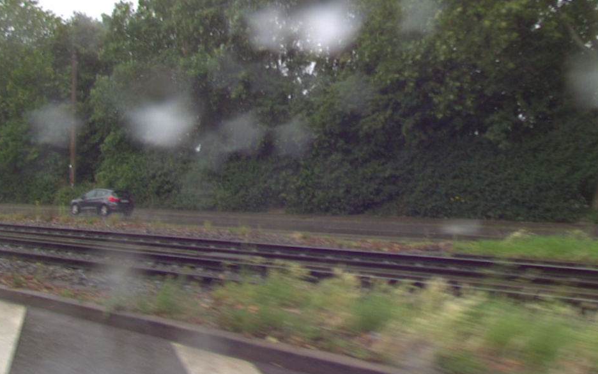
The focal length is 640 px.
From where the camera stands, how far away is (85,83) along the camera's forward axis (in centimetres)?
4964

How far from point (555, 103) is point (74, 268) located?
21507 mm

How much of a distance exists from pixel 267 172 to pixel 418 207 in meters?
9.01

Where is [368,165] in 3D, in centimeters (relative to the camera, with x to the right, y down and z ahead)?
(340, -104, 3136)

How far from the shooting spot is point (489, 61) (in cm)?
2373

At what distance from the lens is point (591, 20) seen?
90.4ft

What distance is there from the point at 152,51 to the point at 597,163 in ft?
107

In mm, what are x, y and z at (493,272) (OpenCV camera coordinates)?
(3277, 1389, 10980)

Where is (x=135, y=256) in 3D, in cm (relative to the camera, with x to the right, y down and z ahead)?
(-319, 130, 1228)

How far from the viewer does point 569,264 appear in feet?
36.6

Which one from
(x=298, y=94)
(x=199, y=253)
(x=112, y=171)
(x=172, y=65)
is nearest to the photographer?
(x=199, y=253)

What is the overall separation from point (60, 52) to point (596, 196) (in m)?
40.6

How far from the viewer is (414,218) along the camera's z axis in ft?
97.6

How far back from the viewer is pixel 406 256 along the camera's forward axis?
1289cm

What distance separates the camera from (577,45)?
25.3 m

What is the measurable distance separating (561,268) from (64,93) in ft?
145

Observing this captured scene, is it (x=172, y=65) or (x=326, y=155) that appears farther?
(x=172, y=65)

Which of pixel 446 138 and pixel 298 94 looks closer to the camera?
pixel 446 138

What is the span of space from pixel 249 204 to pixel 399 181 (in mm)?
9244

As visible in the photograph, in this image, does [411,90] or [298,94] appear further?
[298,94]

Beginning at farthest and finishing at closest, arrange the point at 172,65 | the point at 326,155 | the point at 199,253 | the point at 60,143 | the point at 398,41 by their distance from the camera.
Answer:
the point at 60,143
the point at 172,65
the point at 326,155
the point at 398,41
the point at 199,253

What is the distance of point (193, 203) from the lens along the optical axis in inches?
1484

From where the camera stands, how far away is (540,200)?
26.0 metres
